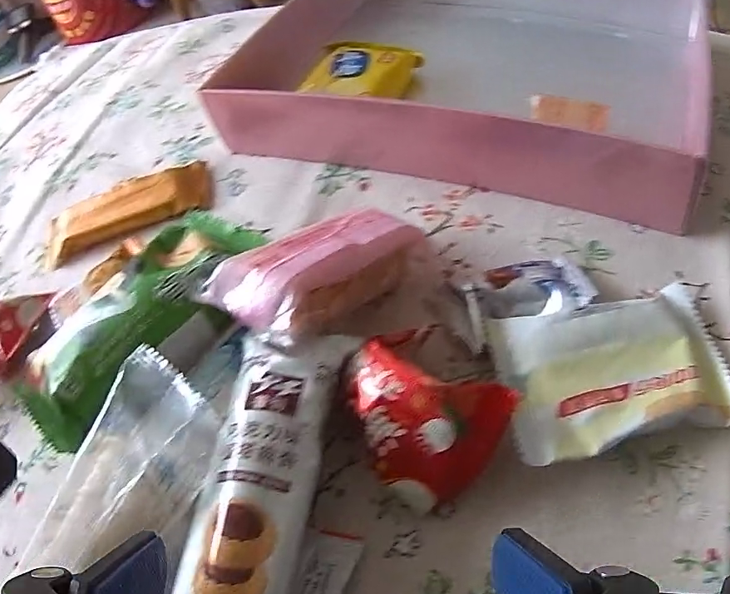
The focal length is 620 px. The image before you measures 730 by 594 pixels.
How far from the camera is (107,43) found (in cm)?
51.8

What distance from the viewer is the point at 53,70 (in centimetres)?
52.6

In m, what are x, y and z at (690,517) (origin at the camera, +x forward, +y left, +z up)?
(0.177, -0.110, -0.069)

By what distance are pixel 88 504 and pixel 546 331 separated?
16.7 cm

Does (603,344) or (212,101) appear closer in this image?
(603,344)

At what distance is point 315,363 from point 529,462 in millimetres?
76

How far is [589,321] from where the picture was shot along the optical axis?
0.699 ft

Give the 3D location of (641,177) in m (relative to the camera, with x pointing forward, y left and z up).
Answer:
(0.242, -0.116, 0.053)

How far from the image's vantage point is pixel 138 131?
39.4 cm

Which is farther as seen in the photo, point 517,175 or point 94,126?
point 94,126

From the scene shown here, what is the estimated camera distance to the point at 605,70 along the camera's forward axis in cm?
34.2

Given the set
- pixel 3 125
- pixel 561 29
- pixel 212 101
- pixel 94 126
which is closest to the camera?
pixel 212 101

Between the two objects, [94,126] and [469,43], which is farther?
[94,126]

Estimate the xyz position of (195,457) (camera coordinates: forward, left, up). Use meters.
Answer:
(0.190, 0.055, -0.051)

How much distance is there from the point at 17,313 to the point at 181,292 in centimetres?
11.5

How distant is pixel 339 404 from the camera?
210 millimetres

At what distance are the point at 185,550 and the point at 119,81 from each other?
40.8 cm

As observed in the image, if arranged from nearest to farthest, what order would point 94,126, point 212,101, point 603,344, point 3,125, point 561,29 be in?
point 603,344 → point 212,101 → point 561,29 → point 94,126 → point 3,125

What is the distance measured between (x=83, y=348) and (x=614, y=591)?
20.0cm

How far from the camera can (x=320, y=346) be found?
20.9cm

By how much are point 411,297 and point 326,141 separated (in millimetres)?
104

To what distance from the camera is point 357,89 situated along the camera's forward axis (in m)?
0.320

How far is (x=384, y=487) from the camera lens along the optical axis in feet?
0.675
